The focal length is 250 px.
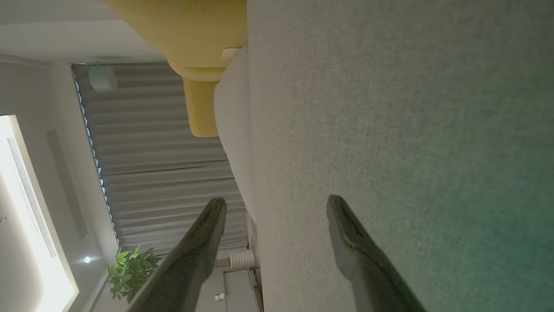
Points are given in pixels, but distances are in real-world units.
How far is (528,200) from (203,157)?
402.1cm

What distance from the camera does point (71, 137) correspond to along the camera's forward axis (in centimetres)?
334.1

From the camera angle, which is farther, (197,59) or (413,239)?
(197,59)

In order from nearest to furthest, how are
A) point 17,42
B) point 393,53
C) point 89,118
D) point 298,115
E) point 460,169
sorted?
point 460,169
point 393,53
point 298,115
point 17,42
point 89,118

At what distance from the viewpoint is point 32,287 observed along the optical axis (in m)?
2.371

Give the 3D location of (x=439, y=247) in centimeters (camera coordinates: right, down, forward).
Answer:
(6.3, 3.6, 9.4)

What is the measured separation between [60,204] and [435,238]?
13.705ft

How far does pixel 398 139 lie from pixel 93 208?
4.544m

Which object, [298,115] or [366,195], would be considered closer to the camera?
[366,195]

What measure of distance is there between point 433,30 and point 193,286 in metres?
0.115

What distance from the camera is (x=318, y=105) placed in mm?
166

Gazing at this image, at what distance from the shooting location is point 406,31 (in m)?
0.101

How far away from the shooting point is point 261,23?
0.914 feet

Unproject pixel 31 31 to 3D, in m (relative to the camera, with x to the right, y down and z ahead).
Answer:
(-1.663, -0.846, 1.670)

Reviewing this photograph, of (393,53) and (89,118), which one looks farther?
(89,118)

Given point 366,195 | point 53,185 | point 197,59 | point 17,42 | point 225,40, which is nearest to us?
point 366,195

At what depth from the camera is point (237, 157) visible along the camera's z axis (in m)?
0.845

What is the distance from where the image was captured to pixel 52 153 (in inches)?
120.69

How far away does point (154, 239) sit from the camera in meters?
3.965

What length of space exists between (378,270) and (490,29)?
0.077 metres

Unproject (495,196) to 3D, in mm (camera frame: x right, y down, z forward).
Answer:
(68, 12, 76)

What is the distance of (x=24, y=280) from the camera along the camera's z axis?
7.533 ft

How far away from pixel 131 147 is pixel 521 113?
4.162 meters
